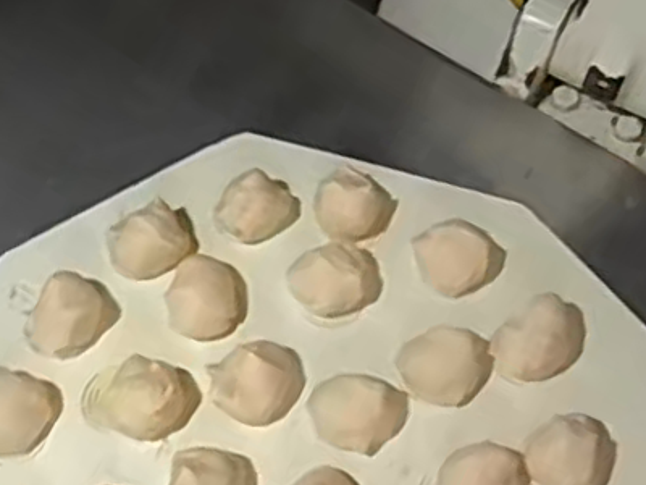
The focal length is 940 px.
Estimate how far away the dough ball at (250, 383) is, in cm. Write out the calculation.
Edge pixels: (210, 383), (304, 383)
Actual size ~ 5.4 cm
Size in the image = 304 - 210 = 94 px
Depth = focal length * actual size / size in the image = 940 * 5.4 / 94 = 54.0 cm
